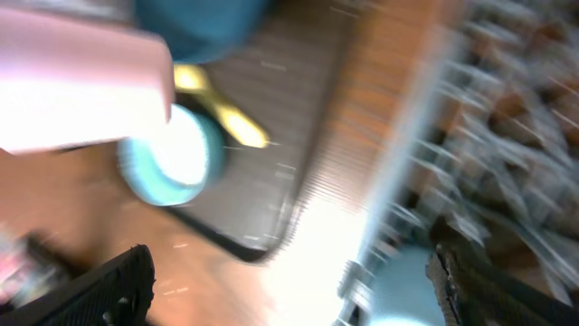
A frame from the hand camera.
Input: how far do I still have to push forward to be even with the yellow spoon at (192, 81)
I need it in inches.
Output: 12 inches.
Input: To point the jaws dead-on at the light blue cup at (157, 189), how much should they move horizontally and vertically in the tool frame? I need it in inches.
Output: 7 inches to the left / 5 inches down.
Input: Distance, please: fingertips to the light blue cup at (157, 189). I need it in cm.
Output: 32 centimetres.
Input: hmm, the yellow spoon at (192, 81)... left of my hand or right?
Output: Left.
